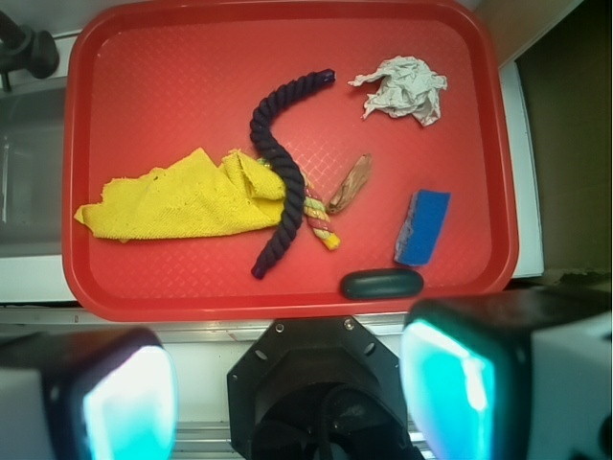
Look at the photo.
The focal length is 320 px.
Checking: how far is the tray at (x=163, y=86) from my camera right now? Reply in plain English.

The depth is 0.300 metres.

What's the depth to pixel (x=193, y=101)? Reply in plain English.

Pixel (x=193, y=101) sits about 0.299 metres away.

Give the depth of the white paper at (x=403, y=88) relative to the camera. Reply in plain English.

That's 0.280 metres.

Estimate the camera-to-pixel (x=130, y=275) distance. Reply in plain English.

About 0.287 metres from the camera.

